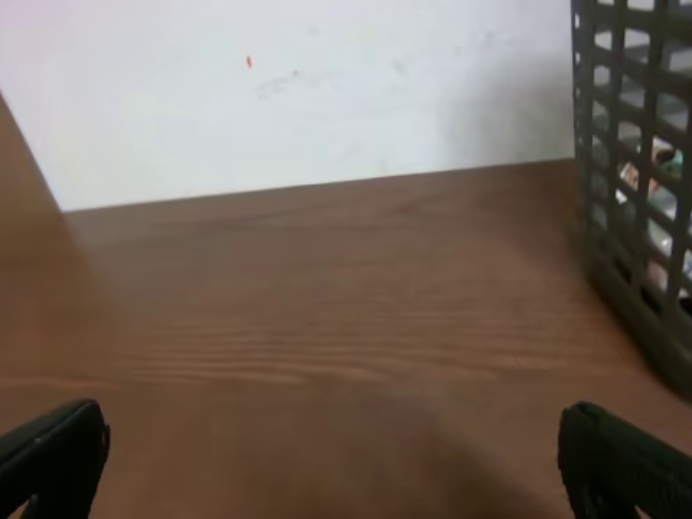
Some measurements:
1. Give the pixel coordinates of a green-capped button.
green-capped button not visible
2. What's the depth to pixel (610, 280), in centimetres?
34.3 cm
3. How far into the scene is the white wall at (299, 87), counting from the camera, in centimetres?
57.7 cm
